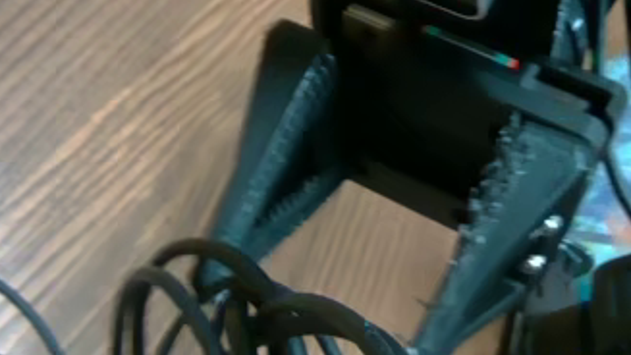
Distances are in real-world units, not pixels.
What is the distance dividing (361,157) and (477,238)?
0.242ft

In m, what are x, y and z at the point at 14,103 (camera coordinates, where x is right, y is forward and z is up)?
(-0.171, 0.400, 0.042)

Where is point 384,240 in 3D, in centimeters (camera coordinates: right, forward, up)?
(5.8, 51.5, -5.2)

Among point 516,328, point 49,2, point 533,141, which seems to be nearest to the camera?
point 533,141

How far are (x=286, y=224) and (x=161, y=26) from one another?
328mm

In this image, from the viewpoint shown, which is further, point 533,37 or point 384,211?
point 384,211

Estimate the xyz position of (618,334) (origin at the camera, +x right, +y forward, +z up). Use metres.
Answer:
(0.217, 0.418, -0.114)

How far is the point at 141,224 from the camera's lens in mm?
409

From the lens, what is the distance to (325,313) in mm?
109

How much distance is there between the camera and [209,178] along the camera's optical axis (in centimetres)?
45.0

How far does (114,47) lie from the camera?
453 mm

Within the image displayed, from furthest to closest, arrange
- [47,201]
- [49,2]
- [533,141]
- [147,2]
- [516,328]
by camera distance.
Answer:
[516,328] → [147,2] → [49,2] → [47,201] → [533,141]

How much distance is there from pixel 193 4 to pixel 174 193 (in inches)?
6.37

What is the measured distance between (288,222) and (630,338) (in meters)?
0.328

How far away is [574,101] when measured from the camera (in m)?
0.167

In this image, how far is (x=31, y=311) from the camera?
355mm

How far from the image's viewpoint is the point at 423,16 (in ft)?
0.613

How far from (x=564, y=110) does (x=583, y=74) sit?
0.017 meters

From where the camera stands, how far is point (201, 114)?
18.45 inches

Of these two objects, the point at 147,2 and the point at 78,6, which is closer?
the point at 78,6

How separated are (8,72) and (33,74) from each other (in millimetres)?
13

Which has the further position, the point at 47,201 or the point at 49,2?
the point at 49,2

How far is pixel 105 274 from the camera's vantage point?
1.261 ft
